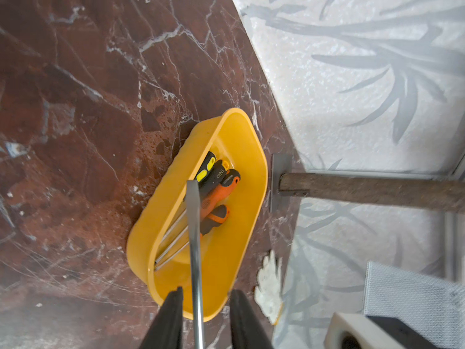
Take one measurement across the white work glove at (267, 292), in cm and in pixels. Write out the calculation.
Physical size ~ 17.8 cm
Endpoints: (267, 255), (268, 319)
Size in the image = sqrt((268 - 267)**2 + (319 - 255)**2) = 64 px
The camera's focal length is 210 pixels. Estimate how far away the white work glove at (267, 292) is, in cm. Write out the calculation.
Depth = focal length * physical size / size in the image = 210 * 17.8 / 64 = 58.4 cm
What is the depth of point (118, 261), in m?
0.23
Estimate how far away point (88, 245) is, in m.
0.21
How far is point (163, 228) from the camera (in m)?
0.19
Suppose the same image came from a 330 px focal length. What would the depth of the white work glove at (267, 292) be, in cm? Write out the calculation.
Depth = focal length * physical size / size in the image = 330 * 17.8 / 64 = 91.8 cm
